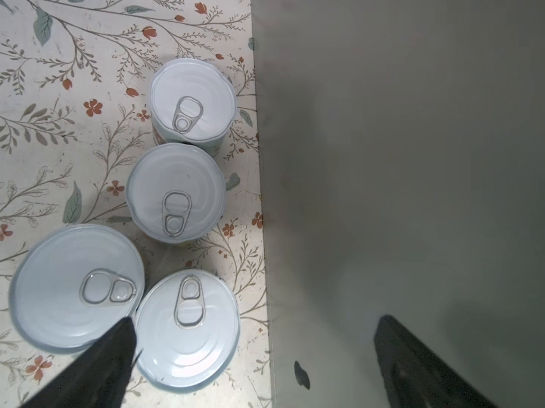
Question: In the gripper's frame of reference, is the can near 192,96 up or down from the jaws' axis, and how much, in centimeters? Leave out the unit. Use signs: + is down.
Answer: -5.6

Question: hmm, the can near 192,96... left of my hand or right?
Answer: left

Question: How far does the hand have to reach forward to get level with the can near 192,96, in centimeters? Leave out the unit.
Answer: 16.8

